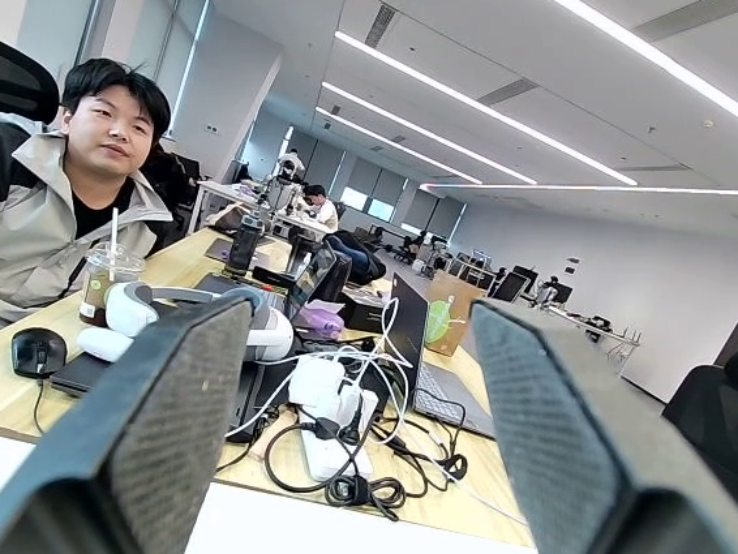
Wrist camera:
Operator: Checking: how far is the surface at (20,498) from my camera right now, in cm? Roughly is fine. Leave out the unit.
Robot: 4
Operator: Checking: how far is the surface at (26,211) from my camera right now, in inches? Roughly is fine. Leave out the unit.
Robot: 31
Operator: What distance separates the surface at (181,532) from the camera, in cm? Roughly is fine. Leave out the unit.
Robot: 7
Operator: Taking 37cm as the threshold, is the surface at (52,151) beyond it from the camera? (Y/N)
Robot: Y
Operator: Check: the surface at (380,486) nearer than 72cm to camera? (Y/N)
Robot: Y
